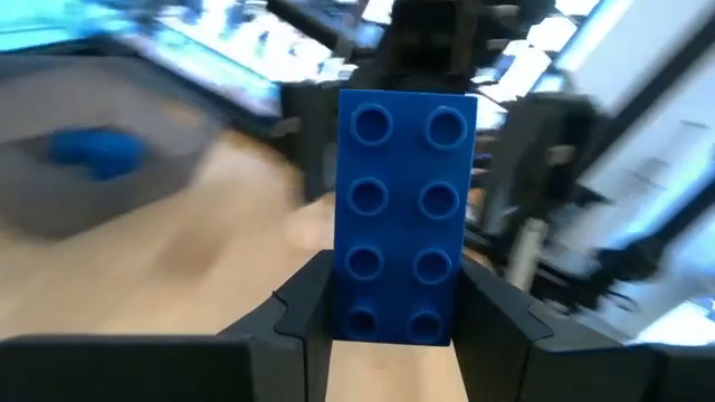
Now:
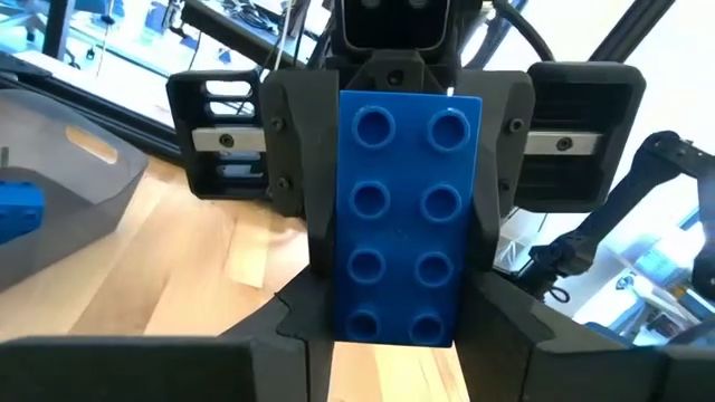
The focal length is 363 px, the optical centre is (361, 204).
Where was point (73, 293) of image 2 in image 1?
[151, 234]
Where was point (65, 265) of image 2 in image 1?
[147, 210]
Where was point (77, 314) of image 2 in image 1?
[153, 254]
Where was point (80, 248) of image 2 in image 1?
[160, 198]
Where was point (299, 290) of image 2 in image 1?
on the gripper
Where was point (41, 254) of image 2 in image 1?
[130, 196]
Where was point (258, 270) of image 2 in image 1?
[313, 237]
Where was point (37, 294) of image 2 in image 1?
[124, 230]
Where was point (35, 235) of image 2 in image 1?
[127, 177]
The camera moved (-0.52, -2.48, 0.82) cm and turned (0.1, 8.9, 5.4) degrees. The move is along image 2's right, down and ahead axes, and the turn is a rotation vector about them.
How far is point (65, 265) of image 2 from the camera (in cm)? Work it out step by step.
Match in image 1: (147, 210)
Lens distortion: small
With the camera's turn undone = (147, 210) rotated by (-0.1, -8.9, -5.4) degrees = (64, 237)
Parallax in y = 237 - 265 = -28 px
Pixels from centre = 237 - 204 = 33 px
Depth = (focal length * move down - pixels from centre * move ahead) / parallax = (363 * (-2.48) - 33 * 0.82) / (-28) = (-900.24 - 27.06) / (-28) = -927.3 / (-28) = 33.1 cm
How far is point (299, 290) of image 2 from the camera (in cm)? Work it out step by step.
Match in image 1: it moves with the camera, so can't triangulate
Estimated depth ≈ 7.7 cm
